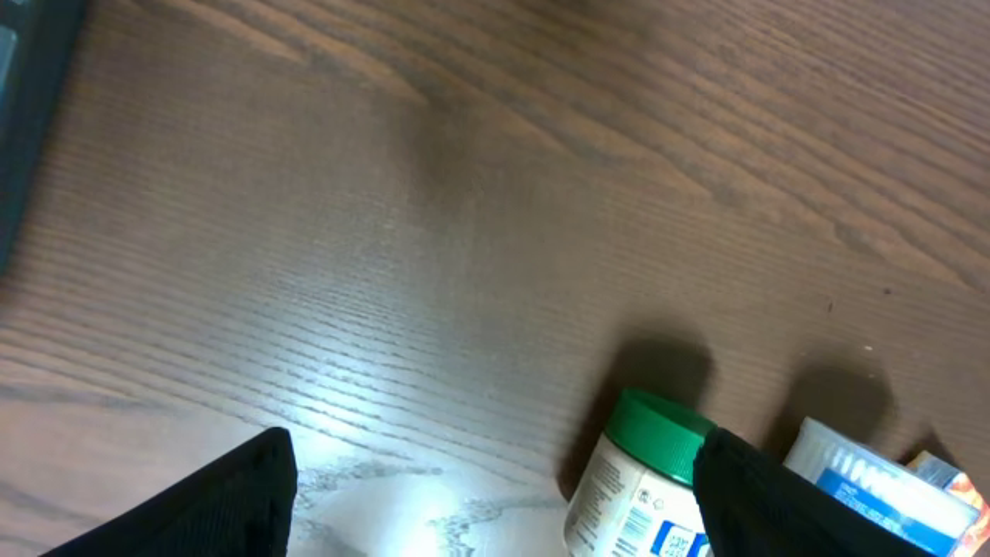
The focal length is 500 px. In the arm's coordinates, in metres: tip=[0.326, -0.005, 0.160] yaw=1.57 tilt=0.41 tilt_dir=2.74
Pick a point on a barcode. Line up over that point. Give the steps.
Barcode: pixel (634, 534)
Spot straight below the gripper: (441, 316)
Error right in the picture ~ 0.082 m
Error up in the picture ~ -0.091 m
Picture right, in the arm's axes = (cos(yaw), sin(yaw)) = (cos(1.57), sin(1.57)) = (0.001, 1.000)
Picture up, in the arm's axes = (-sin(yaw), cos(yaw)) = (-1.000, 0.001)
Move = error right * picture right + error up * picture up = 0.082 * (0.001, 1.000) + (-0.091) * (-1.000, 0.001) = (0.091, 0.082) m
Target = tip + move = (0.326, -0.005) + (0.091, 0.082) = (0.417, 0.077) m
Length of the move = sqrt(0.091**2 + 0.082**2) = 0.122 m
Lined up to begin with (within 0.02 m)? 0.122 >= 0.02, so no
